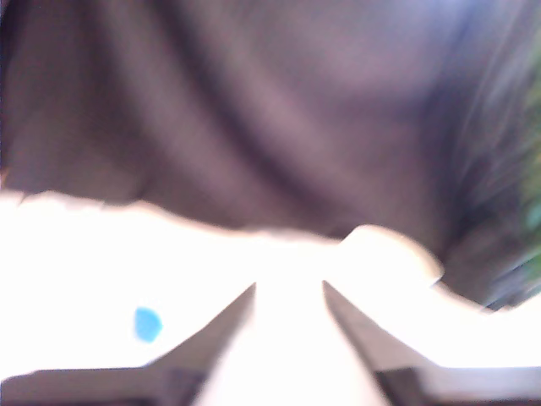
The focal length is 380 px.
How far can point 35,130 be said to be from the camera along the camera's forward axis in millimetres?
386

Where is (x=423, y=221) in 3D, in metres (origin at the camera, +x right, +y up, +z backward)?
(0.177, -0.023, -0.452)

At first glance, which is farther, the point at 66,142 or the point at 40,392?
the point at 66,142

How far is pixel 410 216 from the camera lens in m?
0.451

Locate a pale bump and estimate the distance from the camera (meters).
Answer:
[385, 249], 0.468 meters

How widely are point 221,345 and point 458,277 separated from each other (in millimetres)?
429

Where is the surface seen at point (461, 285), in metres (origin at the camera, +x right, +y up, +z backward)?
(0.218, -0.097, -0.446)

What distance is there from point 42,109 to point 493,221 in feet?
1.578

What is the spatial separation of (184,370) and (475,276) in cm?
44.5

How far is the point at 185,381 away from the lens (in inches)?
2.51

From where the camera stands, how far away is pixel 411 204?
0.444m

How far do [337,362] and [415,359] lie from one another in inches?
1.16

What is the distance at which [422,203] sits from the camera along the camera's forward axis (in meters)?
0.443

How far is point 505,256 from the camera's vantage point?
0.411 metres

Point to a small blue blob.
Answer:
(148, 323)

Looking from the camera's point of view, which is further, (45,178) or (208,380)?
(45,178)

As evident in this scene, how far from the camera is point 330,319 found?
4.16 inches

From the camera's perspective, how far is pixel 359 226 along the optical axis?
0.457 meters
